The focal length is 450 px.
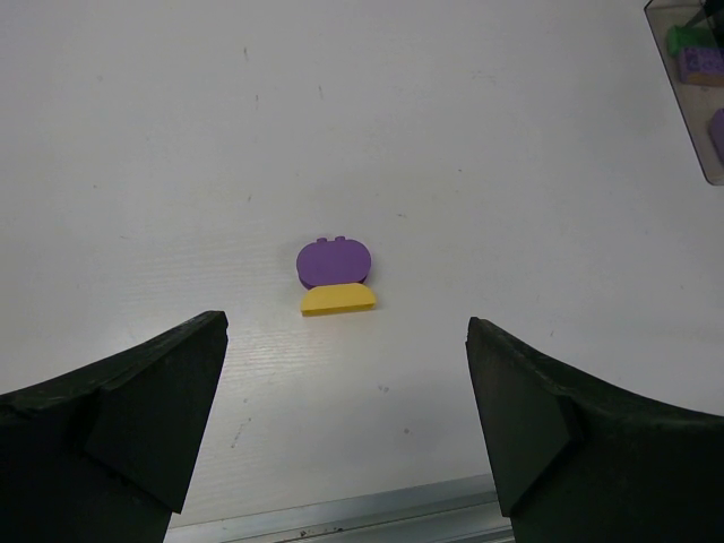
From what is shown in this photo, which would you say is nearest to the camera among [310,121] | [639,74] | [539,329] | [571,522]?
[571,522]

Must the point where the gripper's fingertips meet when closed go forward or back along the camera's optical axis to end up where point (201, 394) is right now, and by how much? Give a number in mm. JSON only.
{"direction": "back", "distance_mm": 21}

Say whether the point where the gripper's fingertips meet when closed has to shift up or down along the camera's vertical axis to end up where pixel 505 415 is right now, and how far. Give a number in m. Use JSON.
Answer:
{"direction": "down", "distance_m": 0.018}

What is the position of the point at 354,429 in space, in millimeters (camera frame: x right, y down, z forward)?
(-6, 130, 375)

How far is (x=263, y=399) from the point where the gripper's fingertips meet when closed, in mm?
253

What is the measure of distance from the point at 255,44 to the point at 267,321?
0.288 m

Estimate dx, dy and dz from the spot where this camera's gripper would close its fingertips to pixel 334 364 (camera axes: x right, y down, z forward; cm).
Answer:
(-1.8, 6.1, 23.6)

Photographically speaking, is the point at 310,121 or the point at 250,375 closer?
the point at 250,375

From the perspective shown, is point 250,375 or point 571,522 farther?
point 250,375

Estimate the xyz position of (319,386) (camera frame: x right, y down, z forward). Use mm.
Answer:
(-36, 95, 381)

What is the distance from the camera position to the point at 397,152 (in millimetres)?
440

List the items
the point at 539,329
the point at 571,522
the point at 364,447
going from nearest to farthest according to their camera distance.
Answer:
1. the point at 571,522
2. the point at 364,447
3. the point at 539,329

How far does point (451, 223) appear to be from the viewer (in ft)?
1.401

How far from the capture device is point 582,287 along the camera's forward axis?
1.390ft

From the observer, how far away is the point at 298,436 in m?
0.370

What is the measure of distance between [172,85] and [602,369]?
1.618 feet

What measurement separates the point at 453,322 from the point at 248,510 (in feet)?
0.762

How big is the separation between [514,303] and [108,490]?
1.254 ft

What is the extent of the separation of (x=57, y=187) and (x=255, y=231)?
7.25 inches

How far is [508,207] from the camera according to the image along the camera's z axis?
0.436m

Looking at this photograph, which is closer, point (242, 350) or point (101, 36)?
point (242, 350)

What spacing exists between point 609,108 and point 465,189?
195mm

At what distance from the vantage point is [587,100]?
18.71 inches

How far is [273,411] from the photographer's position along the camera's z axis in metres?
0.373

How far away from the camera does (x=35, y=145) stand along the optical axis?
408 mm

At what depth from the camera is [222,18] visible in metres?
0.460

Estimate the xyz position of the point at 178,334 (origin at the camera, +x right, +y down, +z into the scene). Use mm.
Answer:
(-49, 16, 118)
